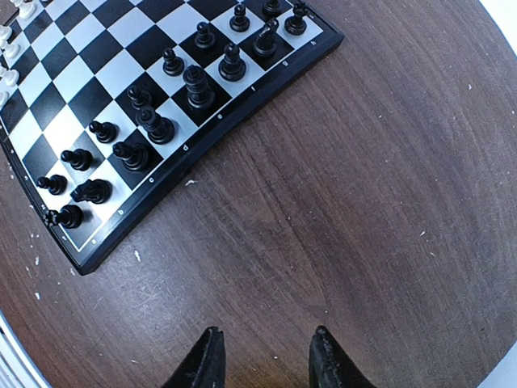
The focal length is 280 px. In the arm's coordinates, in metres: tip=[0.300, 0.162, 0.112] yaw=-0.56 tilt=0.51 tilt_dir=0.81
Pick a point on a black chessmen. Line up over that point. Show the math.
Black chessmen: pixel (232, 66)
Where the gripper would land: (251, 279)
Offset right in the picture ≈ -0.012 m
Offset up in the picture ≈ 0.147 m
Picture right, in the arm's axes = (cos(yaw), sin(yaw)) = (cos(-0.56), sin(-0.56)) = (0.847, -0.531)
Picture up, in the arm's axes = (-sin(yaw), cos(yaw)) = (0.531, 0.847)
Move = offset right * picture right + offset up * picture up = -0.012 * (0.847, -0.531) + 0.147 * (0.531, 0.847) = (0.068, 0.131) m
New position = tip + move = (0.300, 0.162) + (0.068, 0.131) = (0.368, 0.293) m
Distance to move = sqrt(0.068^2 + 0.131^2) = 0.148 m
Lined up already (within 0.02 m)? 0.148 >= 0.02, so no
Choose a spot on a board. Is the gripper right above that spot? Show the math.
Board: pixel (86, 48)
Where the gripper would land: (251, 279)
Offset right in the picture ≈ -0.137 m
Offset up in the picture ≈ 0.182 m
Picture right, in the arm's axes = (cos(yaw), sin(yaw)) = (cos(-0.56), sin(-0.56)) = (0.847, -0.531)
Picture up, in the arm's axes = (-sin(yaw), cos(yaw)) = (0.531, 0.847)
Move = offset right * picture right + offset up * picture up = -0.137 * (0.847, -0.531) + 0.182 * (0.531, 0.847) = (-0.019, 0.227) m
New position = tip + move = (0.300, 0.162) + (-0.019, 0.227) = (0.281, 0.389) m
Distance to move = sqrt((-0.019)^2 + 0.227^2) = 0.228 m
Lined up (within 0.02 m)? 0.228 >= 0.02, so no
